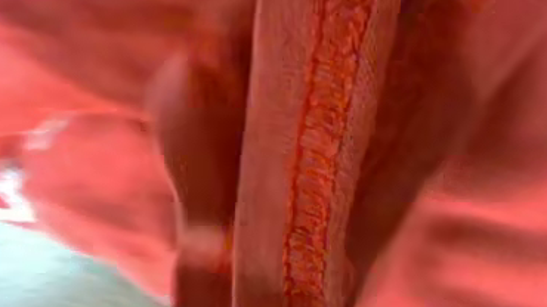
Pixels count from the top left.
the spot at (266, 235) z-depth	7.9 centimetres
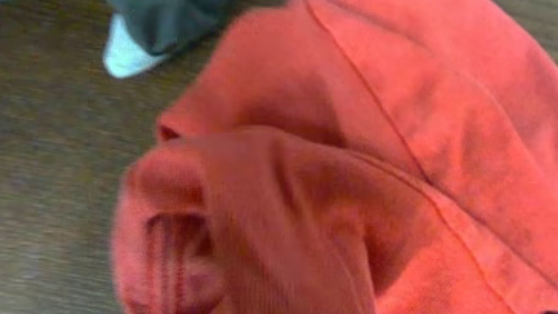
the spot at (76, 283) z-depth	17.4 centimetres
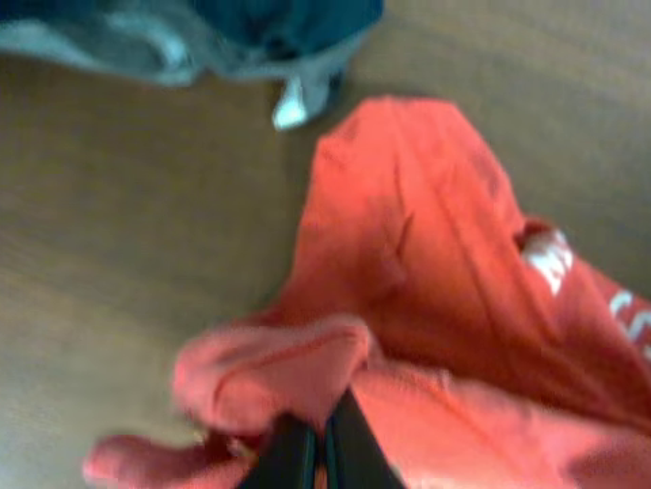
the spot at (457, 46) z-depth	34.2 centimetres
